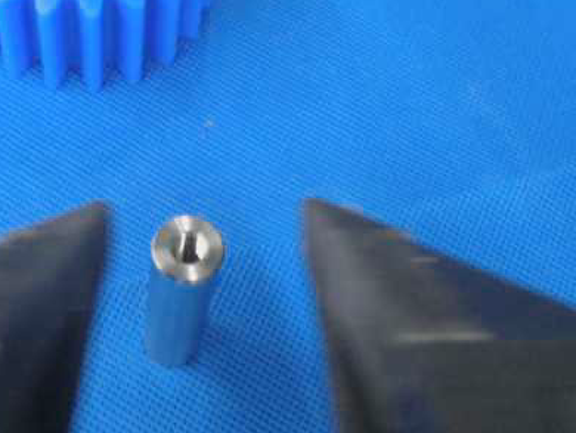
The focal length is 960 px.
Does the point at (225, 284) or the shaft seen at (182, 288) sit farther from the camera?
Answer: point at (225, 284)
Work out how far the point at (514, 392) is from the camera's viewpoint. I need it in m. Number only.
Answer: 0.084
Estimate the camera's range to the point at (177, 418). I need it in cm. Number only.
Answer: 18.8
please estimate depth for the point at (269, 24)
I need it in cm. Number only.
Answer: 23.3
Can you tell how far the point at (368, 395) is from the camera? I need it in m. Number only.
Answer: 0.124
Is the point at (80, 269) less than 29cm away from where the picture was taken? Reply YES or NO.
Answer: YES
